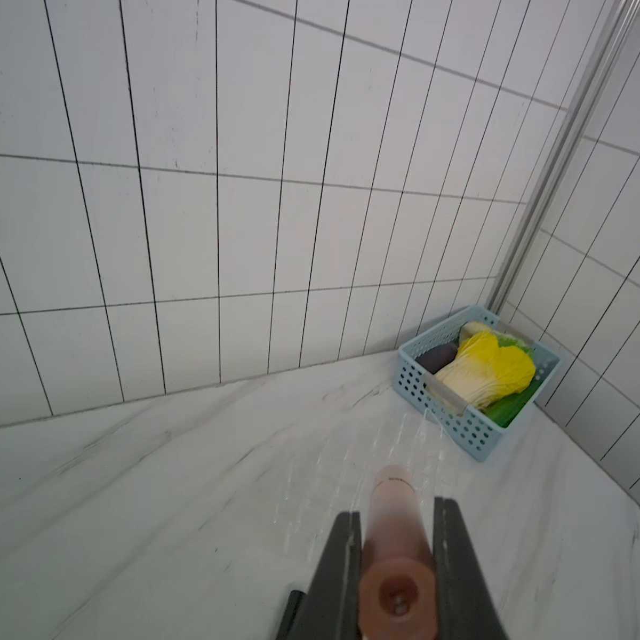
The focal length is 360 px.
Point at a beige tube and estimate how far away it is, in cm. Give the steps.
Location: (396, 583)
Endpoints: (362, 552), (430, 552)
Apparent size = 430 − 362 = 68 px
Real size ≈ 1.4 cm
Depth = focal length × real size / apparent size = 360 × 1.4 / 68 = 7.4 cm
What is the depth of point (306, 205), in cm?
50.2
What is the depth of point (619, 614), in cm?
43.1
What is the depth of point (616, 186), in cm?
61.5
